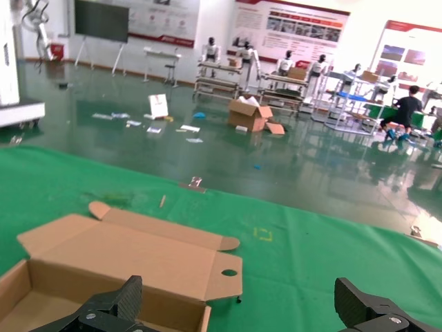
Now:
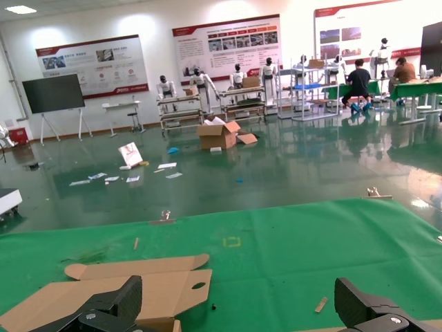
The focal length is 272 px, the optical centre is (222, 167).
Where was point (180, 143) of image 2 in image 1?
[207, 110]
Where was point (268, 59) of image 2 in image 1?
[323, 56]
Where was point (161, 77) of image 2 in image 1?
[211, 38]
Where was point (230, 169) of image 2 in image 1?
[248, 153]
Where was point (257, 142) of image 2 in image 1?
[283, 135]
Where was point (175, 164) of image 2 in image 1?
[198, 129]
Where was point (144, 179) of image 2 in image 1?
[164, 134]
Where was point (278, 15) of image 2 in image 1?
[348, 13]
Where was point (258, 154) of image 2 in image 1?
[278, 147]
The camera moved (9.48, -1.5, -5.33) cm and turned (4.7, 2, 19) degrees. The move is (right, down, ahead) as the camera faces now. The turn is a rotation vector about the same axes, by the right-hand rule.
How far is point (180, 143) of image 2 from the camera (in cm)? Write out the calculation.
Same point in image 1: (207, 110)
Lens distortion: small
With the camera's turn undone = (207, 110) rotated by (-4.7, -2, -19) degrees = (184, 142)
Disparity in x = 184 - 180 = 4 px, too small to triangulate
Depth by eye ≈ 520.4 cm
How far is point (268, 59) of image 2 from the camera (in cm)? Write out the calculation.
Same point in image 1: (323, 56)
Lens distortion: small
With the camera's turn undone = (323, 56) rotated by (-4.7, -2, -19) degrees = (273, 58)
Disparity in x = 273 - 268 = 5 px, too small to triangulate
Depth by eye ≈ 664.0 cm
